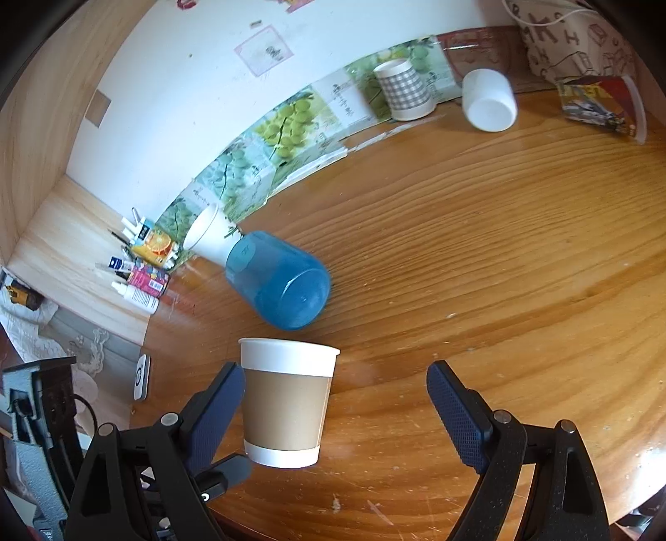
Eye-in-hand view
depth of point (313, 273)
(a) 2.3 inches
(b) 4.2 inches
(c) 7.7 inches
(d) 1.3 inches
c

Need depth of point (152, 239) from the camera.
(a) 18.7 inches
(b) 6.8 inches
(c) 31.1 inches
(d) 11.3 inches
a

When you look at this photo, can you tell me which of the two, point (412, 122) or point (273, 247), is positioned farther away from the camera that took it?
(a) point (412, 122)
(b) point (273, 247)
a

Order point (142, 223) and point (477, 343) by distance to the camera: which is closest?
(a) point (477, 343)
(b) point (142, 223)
a

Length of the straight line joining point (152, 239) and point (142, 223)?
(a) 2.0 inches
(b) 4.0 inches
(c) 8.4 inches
a

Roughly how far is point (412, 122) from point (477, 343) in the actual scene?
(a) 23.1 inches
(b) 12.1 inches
b

